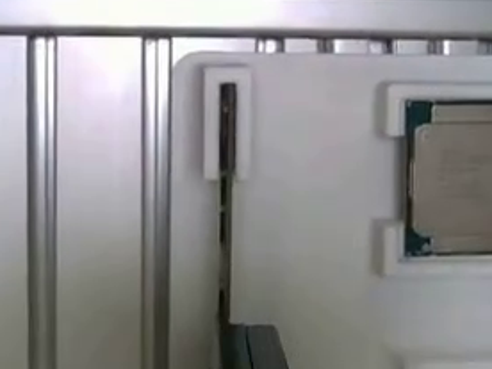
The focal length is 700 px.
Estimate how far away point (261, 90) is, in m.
0.237
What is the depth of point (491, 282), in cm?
24.0
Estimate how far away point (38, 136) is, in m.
0.239
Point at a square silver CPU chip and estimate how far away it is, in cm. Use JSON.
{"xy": [473, 164], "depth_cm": 22.7}
